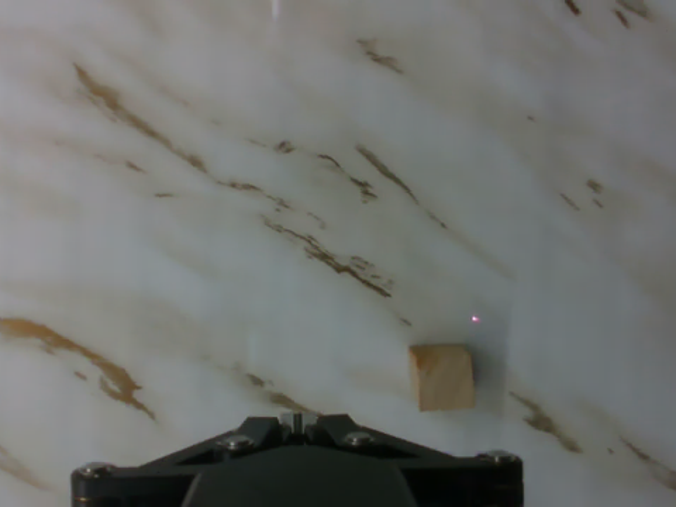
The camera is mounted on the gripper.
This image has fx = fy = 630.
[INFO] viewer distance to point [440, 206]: 12.8 in
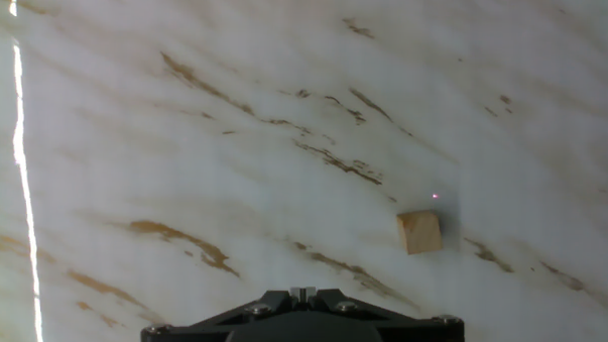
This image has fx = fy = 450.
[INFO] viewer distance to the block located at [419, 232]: 15.5 in
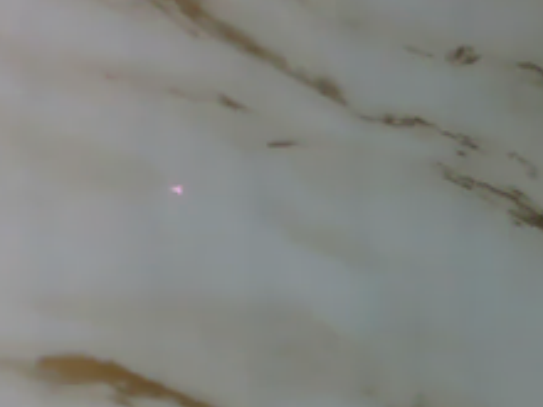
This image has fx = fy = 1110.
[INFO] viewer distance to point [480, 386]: 16.3 in
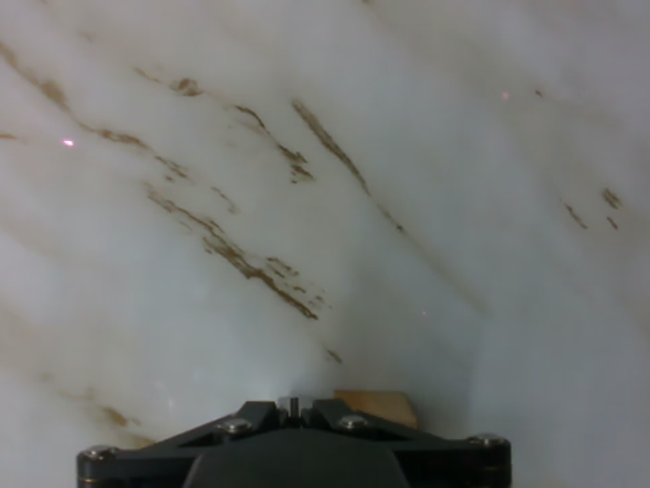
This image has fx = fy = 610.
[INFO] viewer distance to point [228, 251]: 10.0 in
